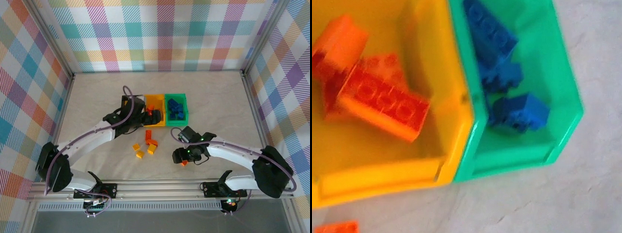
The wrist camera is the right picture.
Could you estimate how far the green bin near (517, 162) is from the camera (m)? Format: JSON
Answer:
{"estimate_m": 0.280}
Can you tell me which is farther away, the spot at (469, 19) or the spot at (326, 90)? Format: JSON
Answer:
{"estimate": "spot at (469, 19)"}
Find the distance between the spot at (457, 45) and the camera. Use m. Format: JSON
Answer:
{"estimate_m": 0.228}
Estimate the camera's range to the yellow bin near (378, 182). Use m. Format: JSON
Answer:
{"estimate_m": 0.205}
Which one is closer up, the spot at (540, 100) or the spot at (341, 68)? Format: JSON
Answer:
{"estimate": "spot at (341, 68)"}
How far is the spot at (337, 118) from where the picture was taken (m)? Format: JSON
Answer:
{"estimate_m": 0.222}
